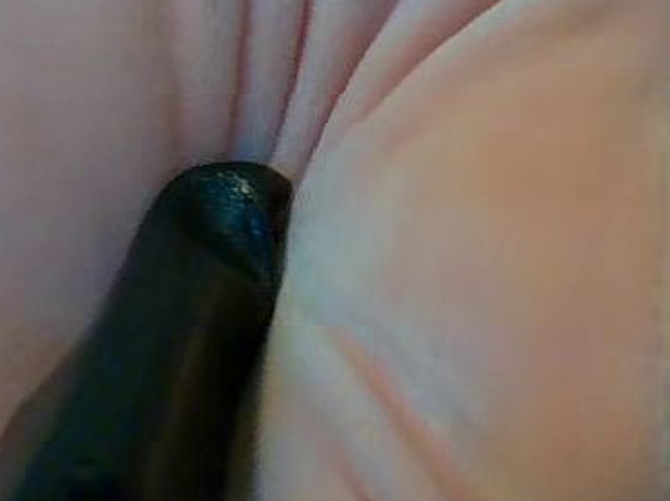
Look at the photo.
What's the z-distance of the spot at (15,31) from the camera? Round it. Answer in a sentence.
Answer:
In camera coordinates, the spot at (15,31) has a depth of 0.08 metres.
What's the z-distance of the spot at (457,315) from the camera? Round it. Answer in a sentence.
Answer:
In camera coordinates, the spot at (457,315) has a depth of 0.07 metres.
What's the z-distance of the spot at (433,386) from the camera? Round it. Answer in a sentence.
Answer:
In camera coordinates, the spot at (433,386) has a depth of 0.06 metres.
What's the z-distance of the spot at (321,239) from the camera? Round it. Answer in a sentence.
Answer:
In camera coordinates, the spot at (321,239) has a depth of 0.08 metres.
